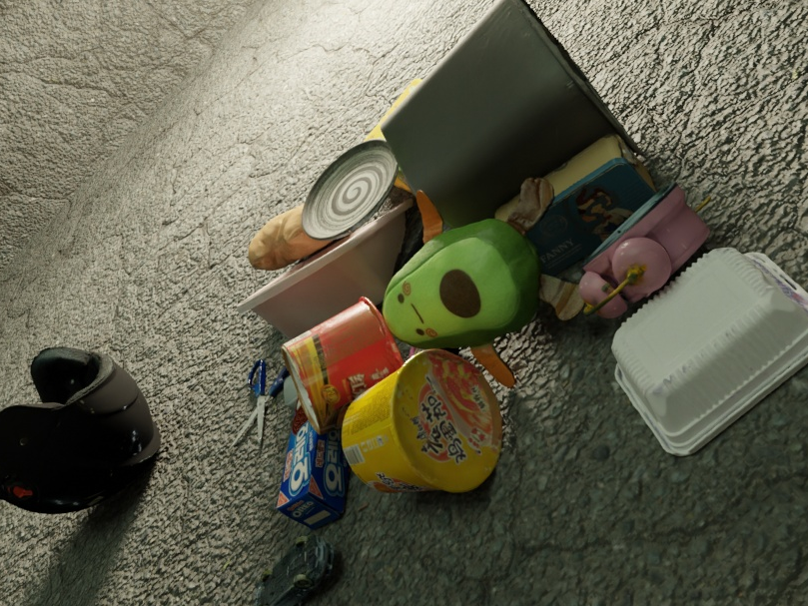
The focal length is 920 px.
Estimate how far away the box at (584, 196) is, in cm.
98.6
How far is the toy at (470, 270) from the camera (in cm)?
95.6
